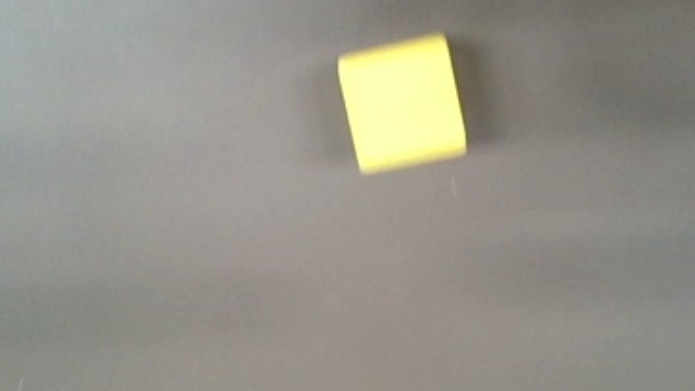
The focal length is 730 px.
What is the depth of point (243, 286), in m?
0.405
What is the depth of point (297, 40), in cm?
37.3
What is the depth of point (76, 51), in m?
0.387
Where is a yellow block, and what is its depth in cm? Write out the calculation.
Position in the image: (401, 85)
Opposite edges: (390, 45), (414, 165)
Span in pixels = √((414 − 390)² + (165 − 45)²) = 122 px
Real span ≈ 5.4 cm
Distance from the camera = focal length × real span / span in pixels = 730 × 5.4 / 122 = 32.3 cm
